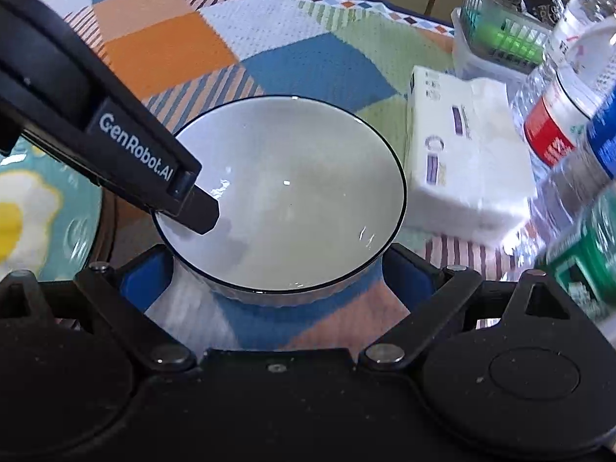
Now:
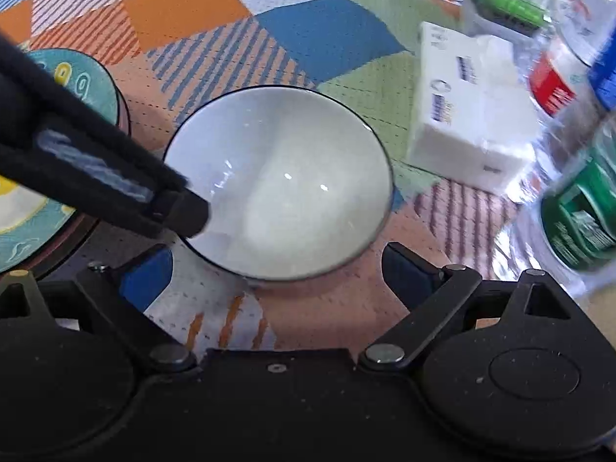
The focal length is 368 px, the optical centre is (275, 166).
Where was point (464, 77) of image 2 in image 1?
[459, 131]
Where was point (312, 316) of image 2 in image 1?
hidden
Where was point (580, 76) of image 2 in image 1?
[579, 127]
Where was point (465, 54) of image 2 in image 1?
[460, 103]
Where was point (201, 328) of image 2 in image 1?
hidden
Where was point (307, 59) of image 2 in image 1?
hidden
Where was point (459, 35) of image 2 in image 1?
[453, 80]
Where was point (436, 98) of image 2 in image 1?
[431, 159]
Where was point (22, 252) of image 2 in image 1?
hidden
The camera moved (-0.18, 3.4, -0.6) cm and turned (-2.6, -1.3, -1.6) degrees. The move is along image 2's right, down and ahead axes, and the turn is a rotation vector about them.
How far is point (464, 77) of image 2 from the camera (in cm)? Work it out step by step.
In image 1: (459, 131)
Lens distortion: too large to triangulate
Estimated depth: about 24.3 cm
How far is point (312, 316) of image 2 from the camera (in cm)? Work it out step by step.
In image 1: hidden, so can't triangulate
Estimated depth: about 19.5 cm
